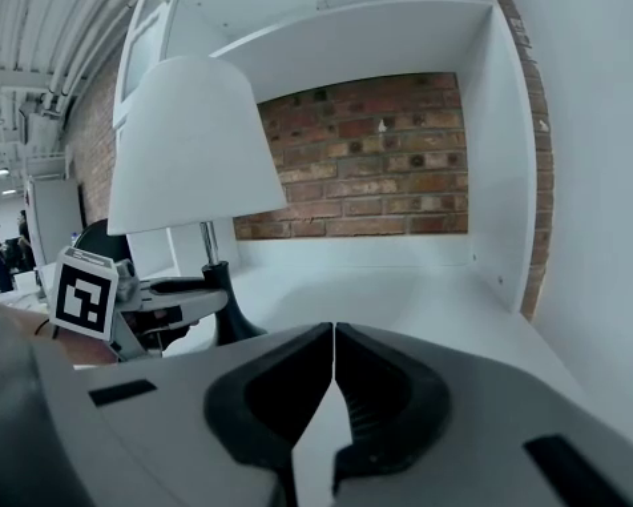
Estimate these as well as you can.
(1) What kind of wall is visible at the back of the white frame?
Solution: A brick wall.
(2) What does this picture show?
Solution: A gripper's dark fingers point toward a lamp, with a second gripper carrying a marker cube beside it and a white-framed recess behind.
(3) Farther one, point x=160, y=324 or the point at x=403, y=290? Tell me briefly.
Solution: The point at x=403, y=290 is the more distant one.
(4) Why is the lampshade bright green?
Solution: It isn't green; it's white.
(5) How far is the lamp at x=230, y=320 located from the point at x=403, y=290? A rough figure will do. Tell me briefly.
Solution: Just about 32 cm.
(6) How far does the lamp at x=230, y=320 lie from the point of view of this shot? A rough figure will do. Tell me briefly.
Solution: About 26 cm from the camera.
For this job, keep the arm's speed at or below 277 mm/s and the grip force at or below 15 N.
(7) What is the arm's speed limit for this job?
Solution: 277 mm/s
(8) Nearer to camera: point x=274, y=224, or point x=362, y=345? Tell me briefly.
Solution: Point x=362, y=345 is in front.
